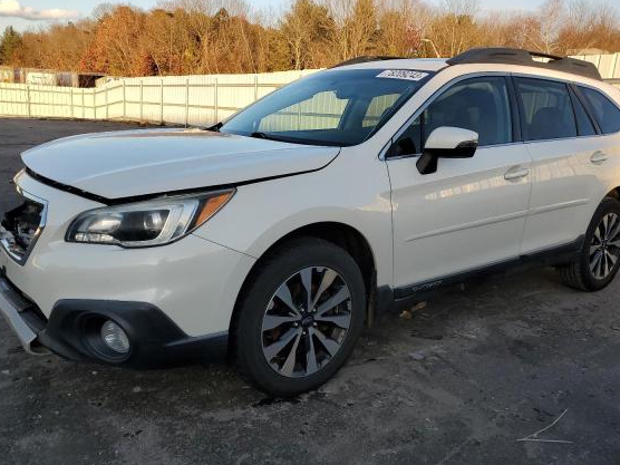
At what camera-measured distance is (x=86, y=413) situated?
2633 mm

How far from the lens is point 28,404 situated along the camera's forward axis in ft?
8.82

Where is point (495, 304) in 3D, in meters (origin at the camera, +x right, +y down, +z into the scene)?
(1.42, 0.55, 4.23)

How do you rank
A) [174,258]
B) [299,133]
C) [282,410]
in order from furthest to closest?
[299,133]
[282,410]
[174,258]

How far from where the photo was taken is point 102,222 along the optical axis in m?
2.30

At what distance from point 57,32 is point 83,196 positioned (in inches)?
3529

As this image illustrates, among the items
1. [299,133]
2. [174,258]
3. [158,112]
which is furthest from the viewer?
[158,112]

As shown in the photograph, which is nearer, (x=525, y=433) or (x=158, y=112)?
(x=525, y=433)

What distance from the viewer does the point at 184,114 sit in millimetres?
24120

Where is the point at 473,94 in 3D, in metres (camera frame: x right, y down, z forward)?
(1.02, -0.86, 3.47)

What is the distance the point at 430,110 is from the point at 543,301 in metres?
2.05

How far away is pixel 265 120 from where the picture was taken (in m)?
3.72

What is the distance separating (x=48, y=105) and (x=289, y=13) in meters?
20.0

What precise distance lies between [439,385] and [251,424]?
1.05m

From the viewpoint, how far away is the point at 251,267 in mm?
2451

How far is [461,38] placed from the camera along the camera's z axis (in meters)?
35.2

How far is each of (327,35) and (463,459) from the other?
4265 cm

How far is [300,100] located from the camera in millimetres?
3877

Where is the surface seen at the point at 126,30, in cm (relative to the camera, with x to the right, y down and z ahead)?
(-1930, -2125, 5972)

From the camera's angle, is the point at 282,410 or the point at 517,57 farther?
the point at 517,57

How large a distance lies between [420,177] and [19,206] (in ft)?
6.65

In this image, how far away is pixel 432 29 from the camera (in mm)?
36799

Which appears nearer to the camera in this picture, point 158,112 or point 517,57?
point 517,57
